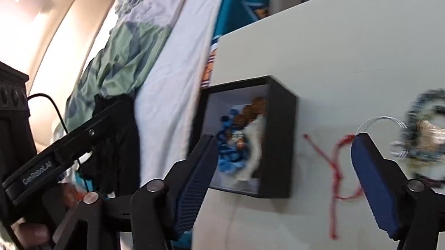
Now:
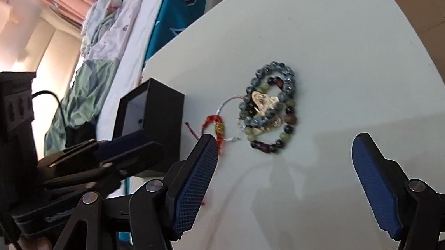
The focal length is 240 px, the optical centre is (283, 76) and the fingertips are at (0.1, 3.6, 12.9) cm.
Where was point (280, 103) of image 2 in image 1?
out of view
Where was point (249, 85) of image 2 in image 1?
[411, 110]
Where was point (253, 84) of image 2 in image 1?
[414, 109]
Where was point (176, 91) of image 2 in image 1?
[288, 92]
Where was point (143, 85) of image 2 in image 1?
[255, 80]
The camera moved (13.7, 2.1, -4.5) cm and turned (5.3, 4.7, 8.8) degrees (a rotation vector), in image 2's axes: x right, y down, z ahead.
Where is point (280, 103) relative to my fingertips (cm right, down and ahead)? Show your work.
Match in image 1: out of view, so can't triangulate
Depth: about 20.8 cm
Right of the camera = (x - centre x) * depth / focal length = (280 - 283) * 20.8 / 240 = -0.3 cm
Down from the camera = (y - centre y) * depth / focal length = (103 - 76) * 20.8 / 240 = 2.3 cm
From the fingertips = (right, down, depth) - fingertips = (-0.3, 2.3, 20.8) - (0.1, 3.6, 12.9) = (-0.4, -1.3, 7.9) cm
Between the fingers? no
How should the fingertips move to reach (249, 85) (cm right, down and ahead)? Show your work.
Match in image 1: (411, 110)
Lens distortion: too large to triangulate
Depth: about 24.9 cm
Right of the camera = (x - centre x) * depth / focal length = (249 - 283) * 24.9 / 240 = -3.5 cm
Down from the camera = (y - centre y) * depth / focal length = (85 - 76) * 24.9 / 240 = 0.9 cm
From the fingertips = (right, down, depth) - fingertips = (-3.5, 0.9, 24.9) - (0.1, 3.6, 12.9) = (-3.6, -2.7, 12.0) cm
Between the fingers? no
